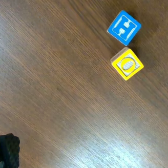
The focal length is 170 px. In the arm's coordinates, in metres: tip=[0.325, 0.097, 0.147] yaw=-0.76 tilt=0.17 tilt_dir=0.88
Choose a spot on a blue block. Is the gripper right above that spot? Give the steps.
Blue block: at (123, 27)
Where the gripper would land: (101, 76)
Gap right in the picture ≈ 0.025 m
Gap up in the picture ≈ 0.068 m
Picture right, in the arm's axes = (cos(yaw), sin(yaw)) = (cos(-0.76), sin(-0.76)) = (0.725, -0.689)
Picture up, in the arm's axes = (-sin(yaw), cos(yaw)) = (0.689, 0.725)
Move = gap right × picture right + gap up × picture up = 0.025 × (0.725, -0.689) + 0.068 × (0.689, 0.725) = (0.065, 0.032) m
New position = tip + move = (0.325, 0.097) + (0.065, 0.032) = (0.390, 0.129) m
Length of the move = √(0.065² + 0.032²) = 0.072 m
Lined up (within 0.02 m)? 0.072 ≥ 0.02, so no
